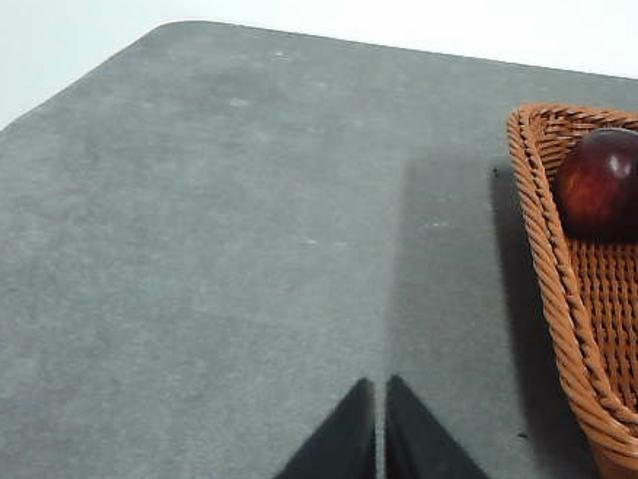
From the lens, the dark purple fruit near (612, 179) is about 346 mm away.
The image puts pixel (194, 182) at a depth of 426 mm.
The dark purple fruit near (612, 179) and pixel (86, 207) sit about 295 mm from each other.
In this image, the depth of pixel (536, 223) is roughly 291 mm.
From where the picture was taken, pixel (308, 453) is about 94 mm away.
